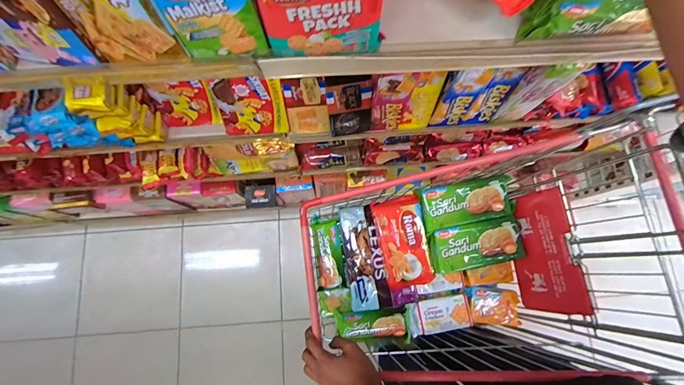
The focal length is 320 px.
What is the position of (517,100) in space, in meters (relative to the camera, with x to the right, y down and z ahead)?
(0.325, -0.171, 0.600)

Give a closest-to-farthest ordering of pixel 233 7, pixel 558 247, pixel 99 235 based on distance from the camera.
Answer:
pixel 233 7, pixel 558 247, pixel 99 235

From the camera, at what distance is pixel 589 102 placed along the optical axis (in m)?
0.622

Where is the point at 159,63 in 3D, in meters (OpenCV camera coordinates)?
(-0.235, -0.166, 0.417)

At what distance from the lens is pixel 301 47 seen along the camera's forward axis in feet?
1.358

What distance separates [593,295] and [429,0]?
1.972ft

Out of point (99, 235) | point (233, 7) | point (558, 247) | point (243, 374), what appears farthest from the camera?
point (243, 374)

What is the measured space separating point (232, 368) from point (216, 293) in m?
0.377

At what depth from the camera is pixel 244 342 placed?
1699 mm

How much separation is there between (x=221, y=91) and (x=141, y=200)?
65.8 cm

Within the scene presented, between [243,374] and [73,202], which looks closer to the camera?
[73,202]

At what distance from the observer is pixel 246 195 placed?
1055 mm

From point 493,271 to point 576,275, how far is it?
175 mm

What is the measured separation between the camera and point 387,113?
24.19 inches

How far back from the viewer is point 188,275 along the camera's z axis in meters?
1.509

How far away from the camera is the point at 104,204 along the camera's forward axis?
1.034m

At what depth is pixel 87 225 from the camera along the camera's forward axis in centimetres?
136.0

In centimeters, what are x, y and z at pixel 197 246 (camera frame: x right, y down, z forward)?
(-68.7, 25.5, 153.9)

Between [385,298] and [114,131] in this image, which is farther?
[385,298]

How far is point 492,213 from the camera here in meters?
0.730

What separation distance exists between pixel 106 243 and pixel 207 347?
65.3cm

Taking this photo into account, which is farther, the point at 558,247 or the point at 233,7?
the point at 558,247

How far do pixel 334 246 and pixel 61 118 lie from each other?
55.5 cm
